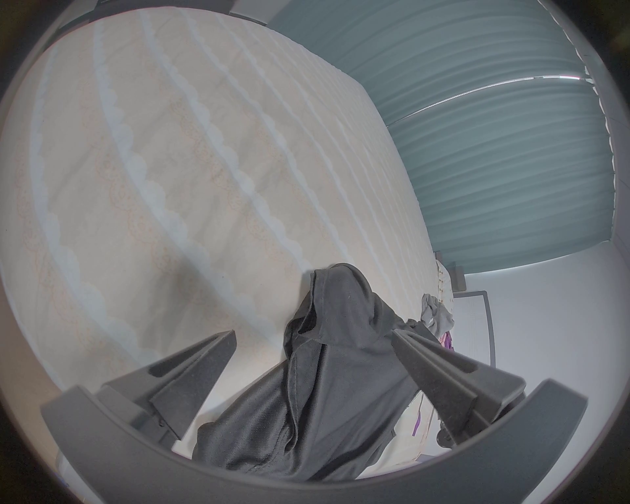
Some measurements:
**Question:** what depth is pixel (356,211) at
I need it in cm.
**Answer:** 29.7 centimeters

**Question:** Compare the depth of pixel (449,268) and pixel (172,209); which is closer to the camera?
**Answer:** pixel (172,209)

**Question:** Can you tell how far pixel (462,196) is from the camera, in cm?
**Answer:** 114.2 centimeters

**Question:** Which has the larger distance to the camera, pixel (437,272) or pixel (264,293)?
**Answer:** pixel (437,272)

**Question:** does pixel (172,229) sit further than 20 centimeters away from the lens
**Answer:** no

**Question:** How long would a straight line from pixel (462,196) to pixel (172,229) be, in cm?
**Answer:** 179.0 centimeters

